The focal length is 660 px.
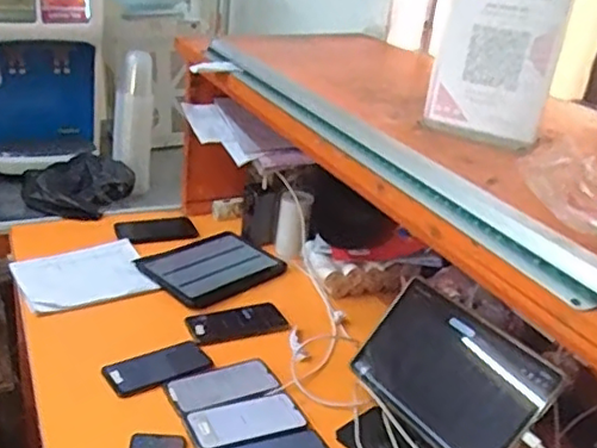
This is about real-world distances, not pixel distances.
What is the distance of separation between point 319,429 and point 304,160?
55.9cm

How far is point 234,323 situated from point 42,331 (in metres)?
0.338

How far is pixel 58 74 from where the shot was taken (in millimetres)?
1603

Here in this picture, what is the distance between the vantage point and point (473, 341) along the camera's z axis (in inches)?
35.82

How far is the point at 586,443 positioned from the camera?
2.531 ft

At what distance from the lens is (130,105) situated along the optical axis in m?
1.592

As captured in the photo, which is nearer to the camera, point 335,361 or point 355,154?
point 335,361

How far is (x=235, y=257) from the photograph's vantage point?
1.350m

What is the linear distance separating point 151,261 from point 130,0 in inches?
33.71

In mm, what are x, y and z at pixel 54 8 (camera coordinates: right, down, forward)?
(-548, -482, 1458)

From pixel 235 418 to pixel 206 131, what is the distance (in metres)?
0.586

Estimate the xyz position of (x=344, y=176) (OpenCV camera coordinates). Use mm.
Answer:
(85, -88, 1285)

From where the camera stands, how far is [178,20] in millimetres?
1821

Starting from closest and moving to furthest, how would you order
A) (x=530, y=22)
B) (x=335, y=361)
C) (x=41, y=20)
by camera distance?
(x=530, y=22), (x=335, y=361), (x=41, y=20)

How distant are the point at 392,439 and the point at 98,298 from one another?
600mm

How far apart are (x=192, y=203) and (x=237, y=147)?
18.8cm

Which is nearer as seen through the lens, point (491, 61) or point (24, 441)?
point (491, 61)

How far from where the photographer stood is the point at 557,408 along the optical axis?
2.607 feet

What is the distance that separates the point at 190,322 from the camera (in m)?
1.119

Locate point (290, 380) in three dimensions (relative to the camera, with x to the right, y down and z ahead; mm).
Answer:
(-14, 241, 1010)

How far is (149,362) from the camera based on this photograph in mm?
1002

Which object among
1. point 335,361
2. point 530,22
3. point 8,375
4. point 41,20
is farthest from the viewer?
point 8,375

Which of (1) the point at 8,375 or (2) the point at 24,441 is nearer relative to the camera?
(2) the point at 24,441
